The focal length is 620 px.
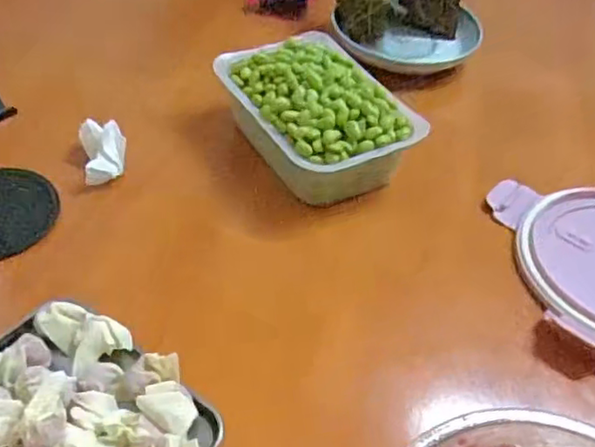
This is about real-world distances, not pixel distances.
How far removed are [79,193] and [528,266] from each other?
0.35 metres

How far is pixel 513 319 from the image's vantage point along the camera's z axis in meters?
0.43

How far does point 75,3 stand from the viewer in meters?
0.77

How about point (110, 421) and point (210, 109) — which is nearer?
point (110, 421)

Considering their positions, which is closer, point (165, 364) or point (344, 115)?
point (165, 364)

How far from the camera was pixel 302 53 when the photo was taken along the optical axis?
54.7 cm

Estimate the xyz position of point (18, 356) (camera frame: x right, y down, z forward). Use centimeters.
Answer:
(-16.8, 8.0, 36.1)

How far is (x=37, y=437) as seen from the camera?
0.31 meters

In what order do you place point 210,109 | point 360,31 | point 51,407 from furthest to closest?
point 360,31, point 210,109, point 51,407

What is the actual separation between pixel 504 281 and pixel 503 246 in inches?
1.47

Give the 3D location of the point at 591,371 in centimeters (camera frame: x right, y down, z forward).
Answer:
(19.7, 9.9, 41.4)

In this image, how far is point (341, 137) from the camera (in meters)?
0.47

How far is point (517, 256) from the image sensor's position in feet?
1.55

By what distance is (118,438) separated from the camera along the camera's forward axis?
0.33m

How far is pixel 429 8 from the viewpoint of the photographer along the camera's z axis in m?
0.68

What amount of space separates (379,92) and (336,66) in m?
0.05

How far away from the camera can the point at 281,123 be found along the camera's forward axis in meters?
0.48

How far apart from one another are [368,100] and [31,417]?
33.1 cm

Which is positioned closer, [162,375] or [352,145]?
[162,375]

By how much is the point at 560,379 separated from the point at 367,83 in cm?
26.6

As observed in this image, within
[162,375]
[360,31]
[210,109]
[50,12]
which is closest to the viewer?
[162,375]

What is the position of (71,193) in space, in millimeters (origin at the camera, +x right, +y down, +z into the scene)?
(-182, -24, 493)

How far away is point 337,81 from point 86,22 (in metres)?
0.39
